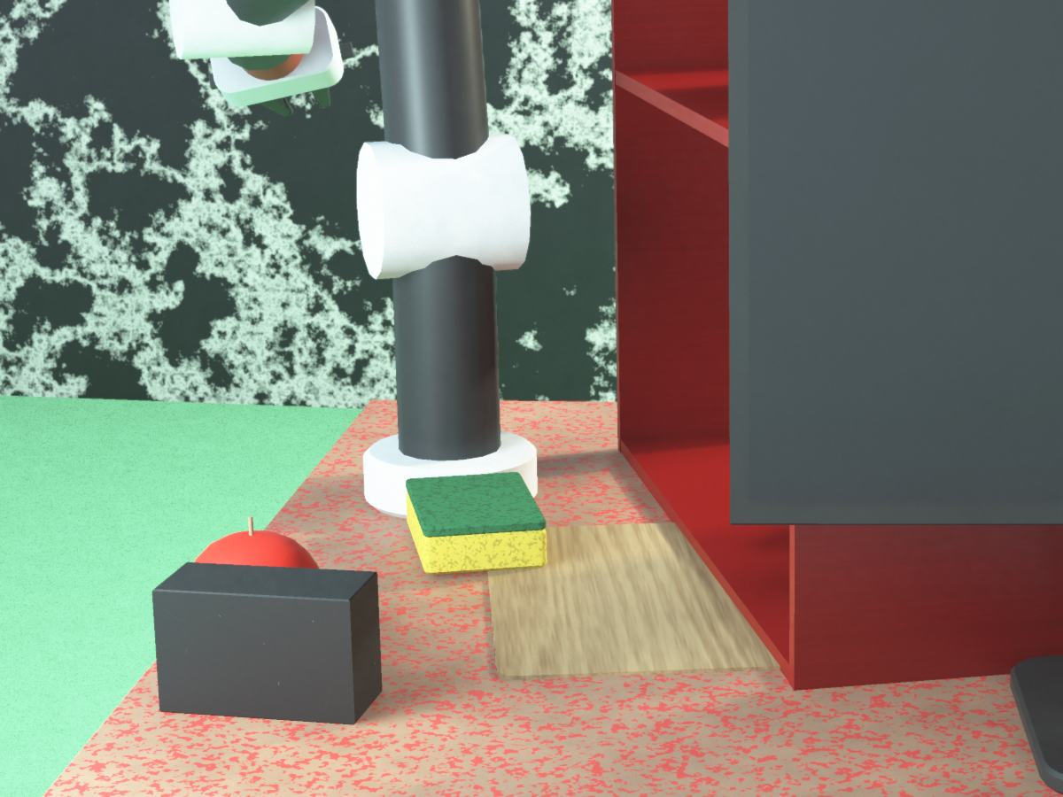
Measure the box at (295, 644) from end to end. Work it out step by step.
Actual size ≈ 11.4 cm
Edge pixels: (155, 637), (380, 649)
Size in pixels = √((380 − 155)² + (649 − 637)²) = 225 px
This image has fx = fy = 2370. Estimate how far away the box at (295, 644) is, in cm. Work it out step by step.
Distance from the camera = focal length × actual size / size in pixels = 2370 × 11.4 / 225 = 120.1 cm
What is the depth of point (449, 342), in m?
1.525
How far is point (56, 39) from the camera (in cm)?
474.3
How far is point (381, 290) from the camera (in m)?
4.704
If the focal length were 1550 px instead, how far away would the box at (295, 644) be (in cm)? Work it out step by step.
Distance from the camera = focal length × actual size / size in pixels = 1550 × 11.4 / 225 = 78.5 cm
